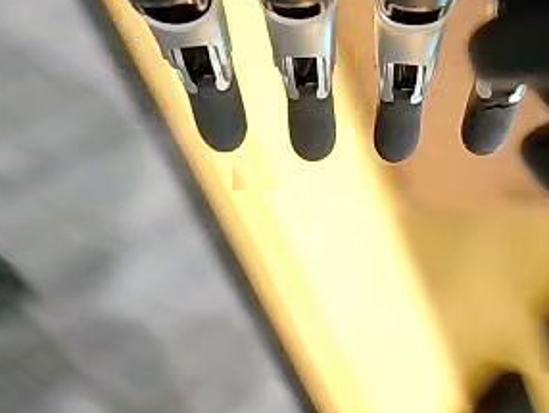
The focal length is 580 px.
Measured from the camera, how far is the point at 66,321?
59.0cm

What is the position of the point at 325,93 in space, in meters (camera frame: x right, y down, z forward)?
(0.015, -0.032, 0.167)

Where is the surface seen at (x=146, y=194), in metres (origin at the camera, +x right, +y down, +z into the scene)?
(-0.128, -0.010, 0.636)

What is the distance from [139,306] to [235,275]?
0.11 metres

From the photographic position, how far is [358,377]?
0.57 metres

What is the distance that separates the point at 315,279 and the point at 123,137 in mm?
245

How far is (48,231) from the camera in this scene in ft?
1.92

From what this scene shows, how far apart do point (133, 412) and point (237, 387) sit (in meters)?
0.12

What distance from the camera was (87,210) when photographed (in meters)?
0.60

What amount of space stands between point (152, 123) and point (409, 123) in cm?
50.3

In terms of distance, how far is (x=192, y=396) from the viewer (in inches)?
25.93

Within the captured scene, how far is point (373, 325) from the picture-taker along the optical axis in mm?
578

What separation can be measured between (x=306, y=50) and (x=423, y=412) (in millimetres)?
555

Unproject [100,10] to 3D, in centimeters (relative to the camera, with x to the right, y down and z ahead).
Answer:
(-16.4, -18.9, 61.9)

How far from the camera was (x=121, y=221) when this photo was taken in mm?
621

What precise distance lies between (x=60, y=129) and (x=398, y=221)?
33.6 centimetres

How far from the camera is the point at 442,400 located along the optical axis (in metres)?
0.63

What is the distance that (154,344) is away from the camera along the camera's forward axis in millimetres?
637
